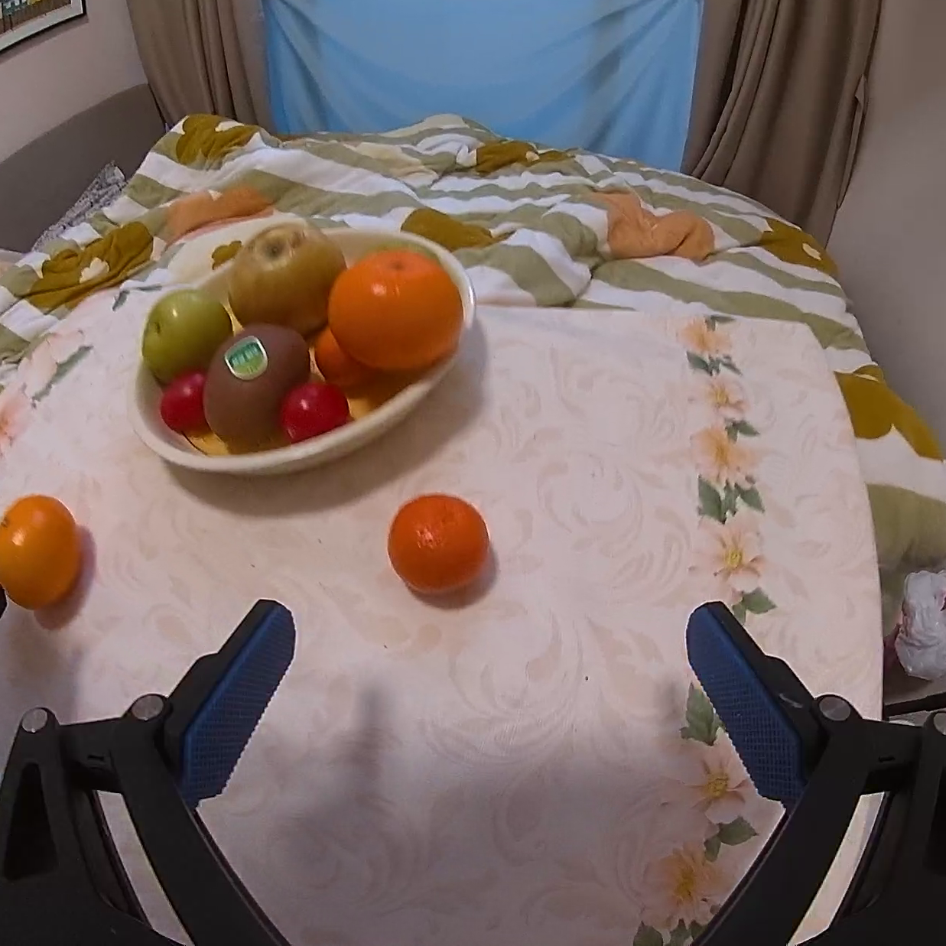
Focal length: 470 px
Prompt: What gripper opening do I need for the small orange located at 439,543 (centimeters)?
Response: 3.7 cm.

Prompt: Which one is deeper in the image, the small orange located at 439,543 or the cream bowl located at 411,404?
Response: The cream bowl.

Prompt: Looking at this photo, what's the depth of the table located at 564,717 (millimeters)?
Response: 152 mm.

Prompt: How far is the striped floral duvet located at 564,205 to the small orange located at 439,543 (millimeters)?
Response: 683 mm.

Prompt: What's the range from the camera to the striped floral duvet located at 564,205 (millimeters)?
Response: 654 mm.

